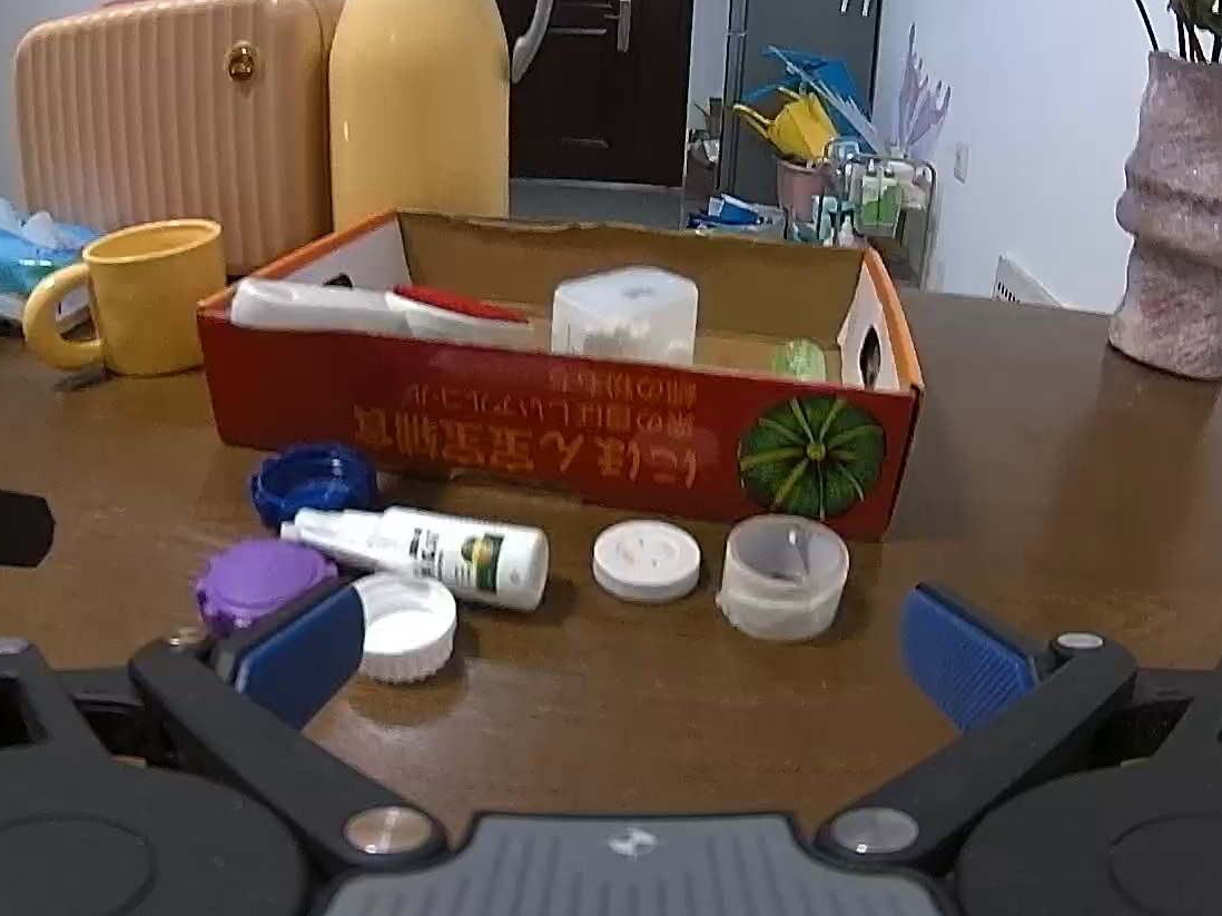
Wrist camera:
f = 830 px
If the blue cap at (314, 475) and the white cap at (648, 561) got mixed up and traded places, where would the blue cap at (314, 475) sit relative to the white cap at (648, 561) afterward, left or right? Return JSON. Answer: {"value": "right"}
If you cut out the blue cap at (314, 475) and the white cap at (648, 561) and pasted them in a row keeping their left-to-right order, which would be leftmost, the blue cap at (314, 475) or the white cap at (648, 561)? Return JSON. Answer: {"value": "the blue cap"}
